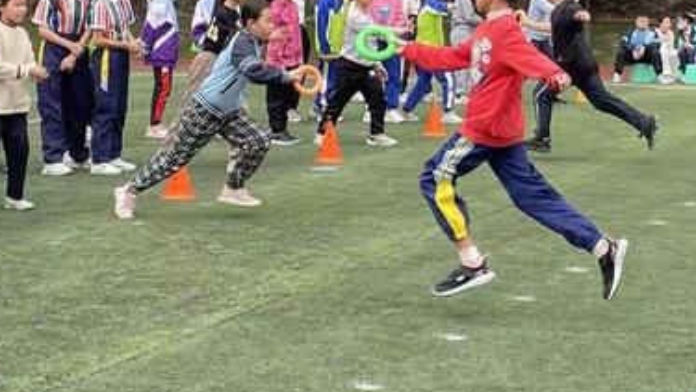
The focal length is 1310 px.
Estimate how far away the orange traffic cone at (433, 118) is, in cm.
1282.4
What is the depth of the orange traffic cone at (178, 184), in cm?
889.8
